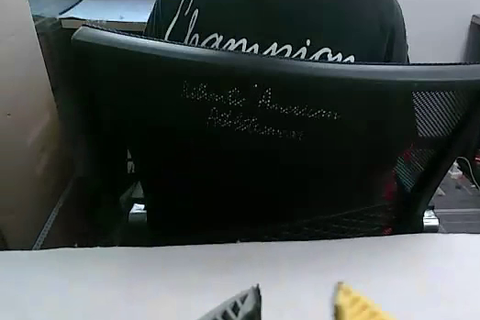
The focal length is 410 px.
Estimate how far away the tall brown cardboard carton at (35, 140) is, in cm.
126.4
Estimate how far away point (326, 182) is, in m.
0.61
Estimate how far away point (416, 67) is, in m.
0.43
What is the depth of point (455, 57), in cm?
238.3
